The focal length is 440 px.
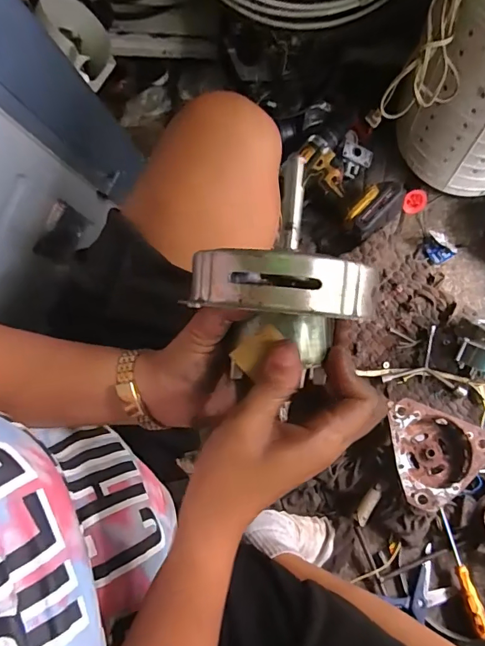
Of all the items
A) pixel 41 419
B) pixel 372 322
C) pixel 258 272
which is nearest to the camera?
pixel 258 272

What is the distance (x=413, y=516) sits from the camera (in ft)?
2.121

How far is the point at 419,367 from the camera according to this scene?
73.3 centimetres

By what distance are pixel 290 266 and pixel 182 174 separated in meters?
0.201

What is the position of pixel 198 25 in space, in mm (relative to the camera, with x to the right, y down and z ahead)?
(-69, -547, 929)

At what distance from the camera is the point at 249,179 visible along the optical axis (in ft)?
1.281

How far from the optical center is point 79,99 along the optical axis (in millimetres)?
589

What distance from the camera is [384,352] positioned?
0.762 metres

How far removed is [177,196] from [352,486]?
1.708ft

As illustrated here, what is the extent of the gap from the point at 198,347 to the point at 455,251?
0.703 metres

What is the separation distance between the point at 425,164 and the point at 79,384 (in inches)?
28.27

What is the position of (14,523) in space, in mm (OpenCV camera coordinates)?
(-114, 106, 228)

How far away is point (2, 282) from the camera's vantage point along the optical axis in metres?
0.605

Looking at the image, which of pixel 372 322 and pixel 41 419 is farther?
pixel 372 322

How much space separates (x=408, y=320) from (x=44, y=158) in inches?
23.44

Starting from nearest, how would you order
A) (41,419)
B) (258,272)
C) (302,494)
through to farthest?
(258,272) → (41,419) → (302,494)

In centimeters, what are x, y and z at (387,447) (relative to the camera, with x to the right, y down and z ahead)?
(24.2, 21.0, 67.2)

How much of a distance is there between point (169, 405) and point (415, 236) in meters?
0.703

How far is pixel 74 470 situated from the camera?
0.322m

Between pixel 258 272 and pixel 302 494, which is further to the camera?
pixel 302 494

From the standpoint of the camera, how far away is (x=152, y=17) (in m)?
0.967

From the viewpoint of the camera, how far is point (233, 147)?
0.383 meters
